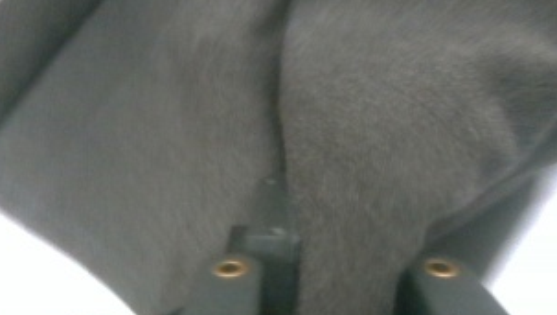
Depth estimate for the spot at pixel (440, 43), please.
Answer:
96 millimeters
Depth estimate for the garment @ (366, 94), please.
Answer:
95 millimeters
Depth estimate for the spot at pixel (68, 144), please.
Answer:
188 millimeters
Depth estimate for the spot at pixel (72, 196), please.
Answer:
178 millimeters
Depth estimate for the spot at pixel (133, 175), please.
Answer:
173 millimeters
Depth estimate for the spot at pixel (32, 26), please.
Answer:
191 millimeters
